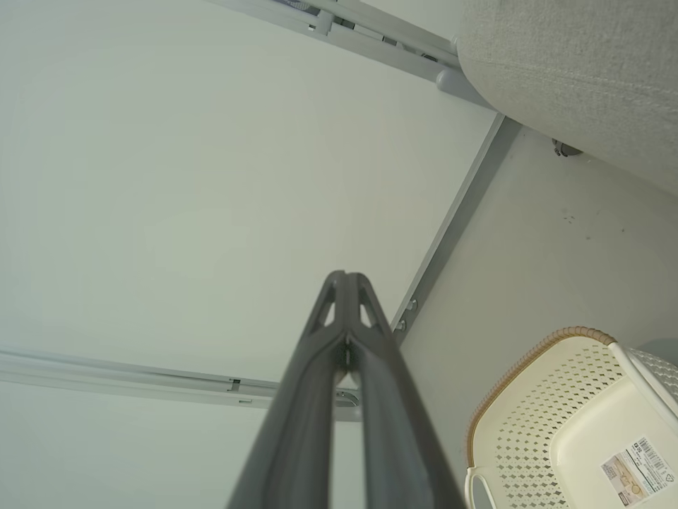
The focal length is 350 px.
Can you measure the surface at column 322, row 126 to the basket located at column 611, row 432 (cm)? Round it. Around 70 cm.
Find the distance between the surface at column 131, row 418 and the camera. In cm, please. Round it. The depth is 86 cm.
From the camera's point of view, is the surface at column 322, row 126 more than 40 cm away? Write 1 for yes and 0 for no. 1
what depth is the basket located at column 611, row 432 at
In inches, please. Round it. Roughly 18 in from the viewpoint.
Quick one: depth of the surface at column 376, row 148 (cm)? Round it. The surface at column 376, row 148 sits about 75 cm away.
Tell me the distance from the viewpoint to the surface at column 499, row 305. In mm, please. Looks like 729 mm.
